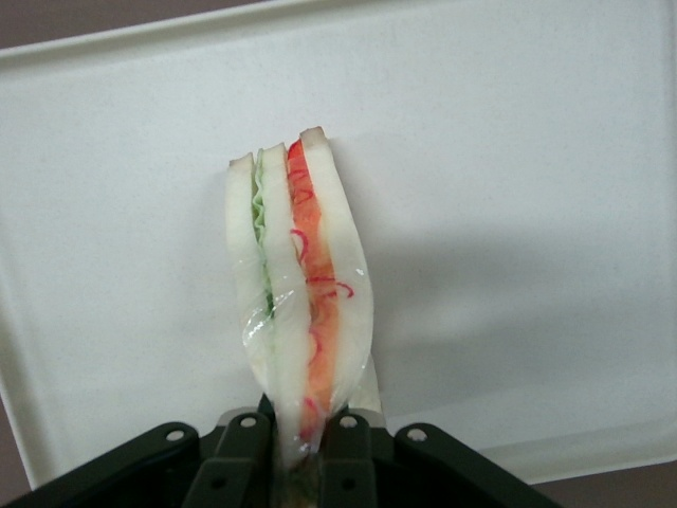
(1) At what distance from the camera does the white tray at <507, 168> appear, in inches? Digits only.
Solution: 8.3
